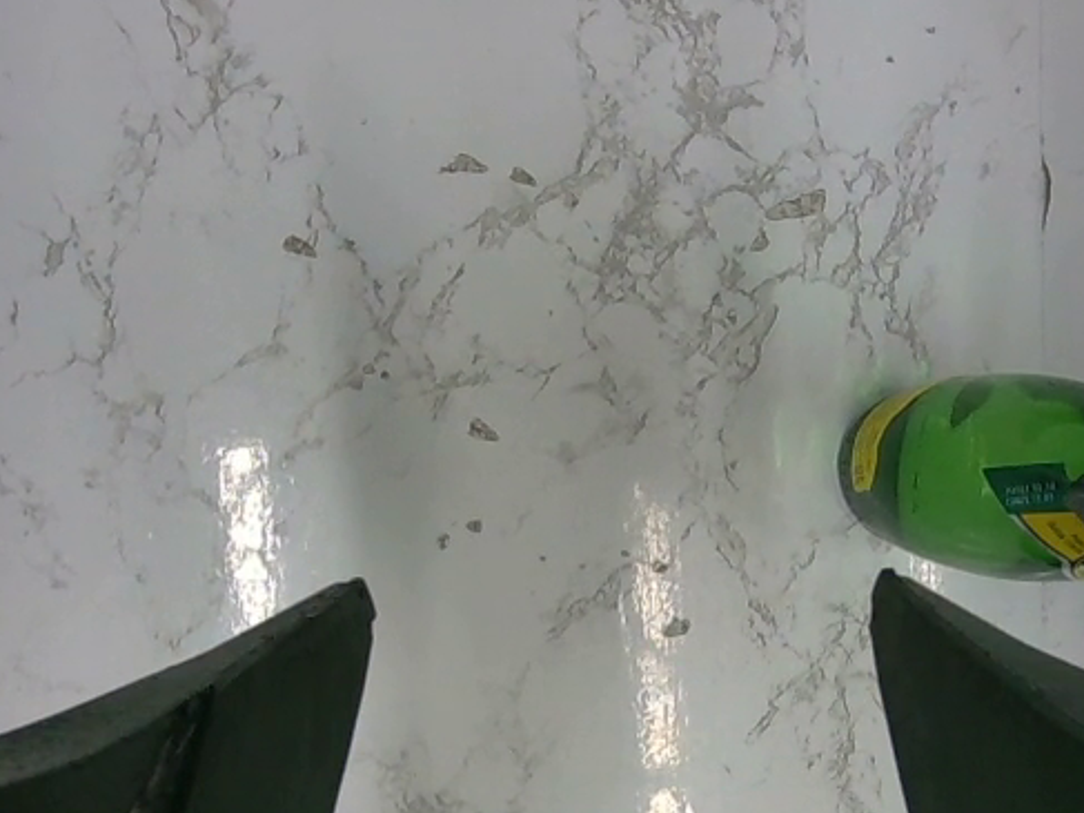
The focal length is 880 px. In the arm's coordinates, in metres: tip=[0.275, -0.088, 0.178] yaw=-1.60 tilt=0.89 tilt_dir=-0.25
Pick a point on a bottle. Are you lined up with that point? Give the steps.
Bottle: at (958, 466)
Spot straight below the gripper: (500, 534)
Gap right in the picture ≈ 0.136 m
Gap up in the picture ≈ 0.023 m
Picture right, in the arm's axes = (cos(yaw), sin(yaw)) = (cos(-1.60), sin(-1.60)) = (-0.029, -1.000)
Picture up, in the arm's axes = (-sin(yaw), cos(yaw)) = (1.000, -0.029)
Move = gap right × picture right + gap up × picture up = 0.136 × (-0.029, -1.000) + 0.023 × (1.000, -0.029) = (0.019, -0.137) m
Target = tip + move = (0.275, -0.088) + (0.019, -0.137) = (0.294, -0.225) m
Length of the move = √(0.019² + (-0.137)²) = 0.138 m
Lined up (within 0.02 m)? 0.138 ≥ 0.02, so no
